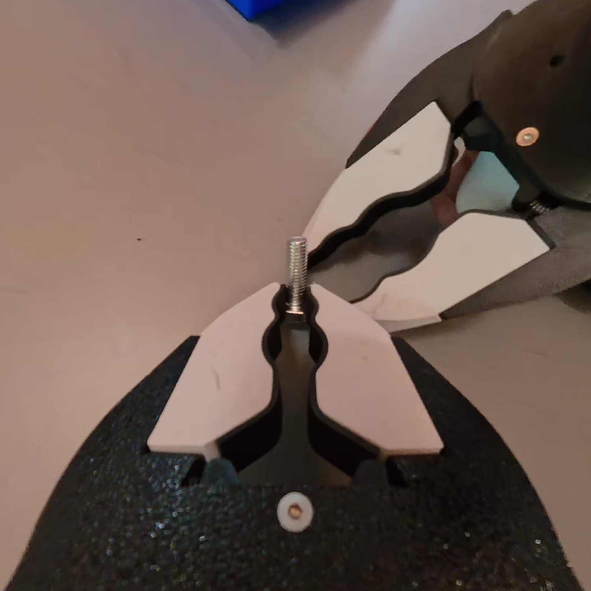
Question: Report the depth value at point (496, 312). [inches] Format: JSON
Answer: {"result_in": 7}

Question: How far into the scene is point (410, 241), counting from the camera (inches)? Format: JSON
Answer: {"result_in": 7}

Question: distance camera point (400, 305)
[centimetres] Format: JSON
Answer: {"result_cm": 12}

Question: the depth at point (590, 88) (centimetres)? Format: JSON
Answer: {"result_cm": 9}

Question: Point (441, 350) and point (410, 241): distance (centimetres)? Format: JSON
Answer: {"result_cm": 7}

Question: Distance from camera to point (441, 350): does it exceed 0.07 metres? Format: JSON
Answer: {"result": true}

